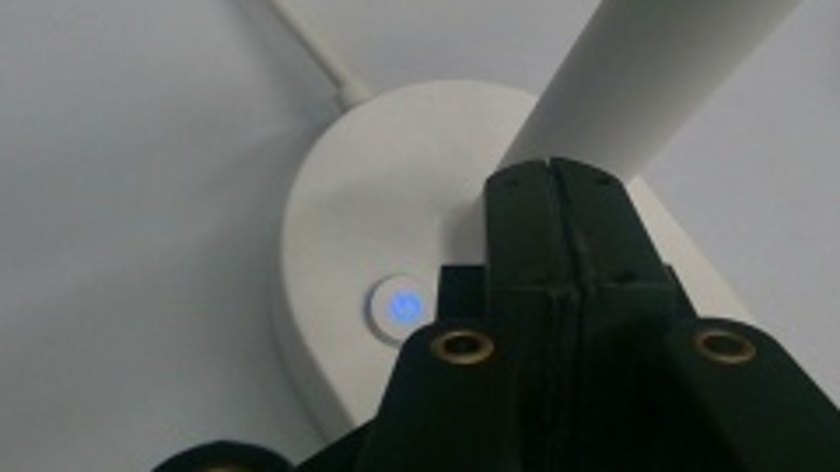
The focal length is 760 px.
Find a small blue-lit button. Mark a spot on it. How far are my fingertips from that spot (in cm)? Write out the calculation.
Where the fingertips would meet: pixel (541, 225), depth: about 11.4 cm
Small blue-lit button: pixel (400, 305), depth: about 16.3 cm
Ahead = object depth - fingertip depth = 16.3 - 11.4 = 4.9 cm
Right of the fingertips: about -2.6 cm
Down from the fingertips: about 2.1 cm
Distance = sqrt(ahead^2 + right^2 + down^2) = sqrt(4.9^2 + (-2.6)^2 + 2.1^2) = 5.9 cm
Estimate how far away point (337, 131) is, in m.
0.183
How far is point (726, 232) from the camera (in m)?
0.244
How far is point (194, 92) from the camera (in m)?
0.213
